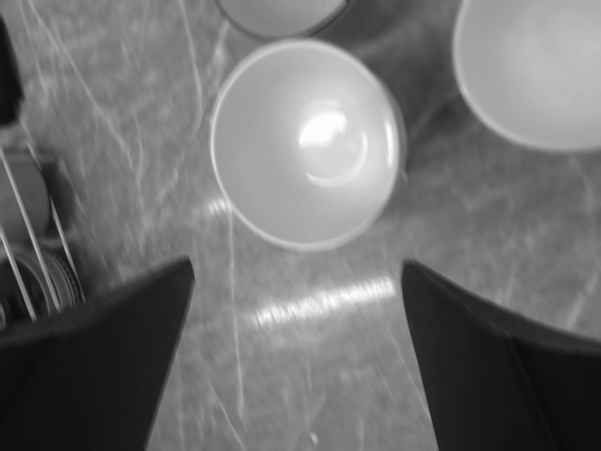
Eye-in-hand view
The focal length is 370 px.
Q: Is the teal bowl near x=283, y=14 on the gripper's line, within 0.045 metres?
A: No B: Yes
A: B
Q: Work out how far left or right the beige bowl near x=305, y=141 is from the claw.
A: Right: 0.003 metres
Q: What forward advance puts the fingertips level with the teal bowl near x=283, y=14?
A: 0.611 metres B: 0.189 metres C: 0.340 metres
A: B
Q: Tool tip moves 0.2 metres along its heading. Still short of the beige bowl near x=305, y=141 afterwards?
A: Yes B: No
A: B
